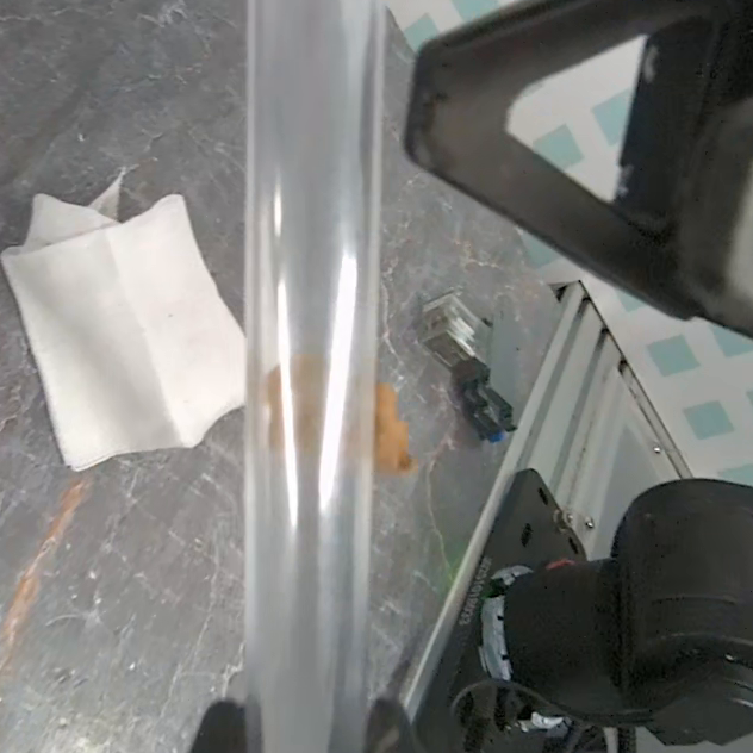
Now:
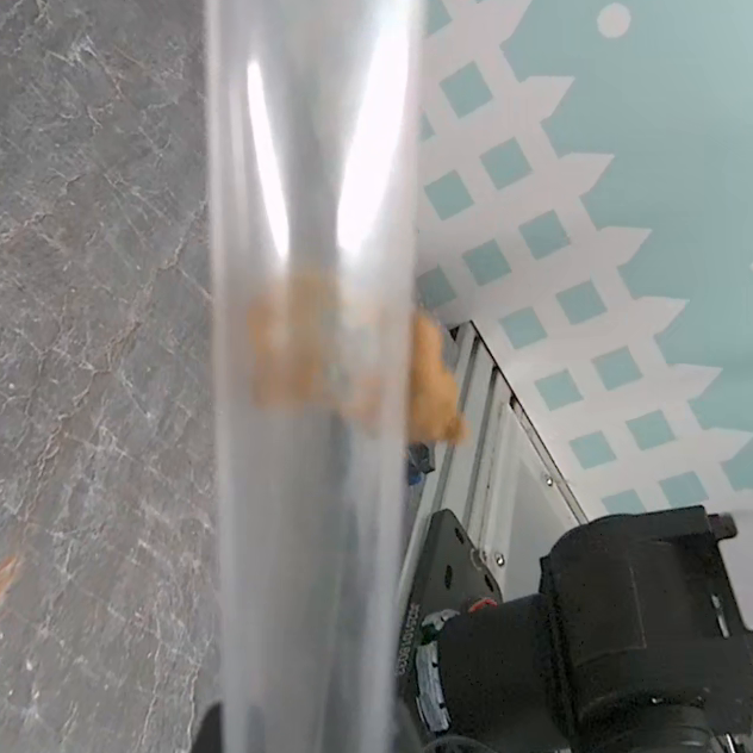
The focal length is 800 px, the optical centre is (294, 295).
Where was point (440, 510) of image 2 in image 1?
[523, 470]
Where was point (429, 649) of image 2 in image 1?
[496, 603]
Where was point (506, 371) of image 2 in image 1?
[617, 334]
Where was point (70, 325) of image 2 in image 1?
hidden
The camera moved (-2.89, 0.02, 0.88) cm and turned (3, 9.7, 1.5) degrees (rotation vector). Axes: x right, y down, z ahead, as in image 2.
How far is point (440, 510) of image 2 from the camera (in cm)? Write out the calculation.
Same point in image 1: (523, 470)
Lens distortion: small, but non-square pixels can throw off triangulation
Depth by eye ≈ 46.6 cm
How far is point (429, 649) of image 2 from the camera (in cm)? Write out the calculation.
Same point in image 1: (496, 603)
Lens distortion: small, but non-square pixels can throw off triangulation
Depth by eye ≈ 37.9 cm
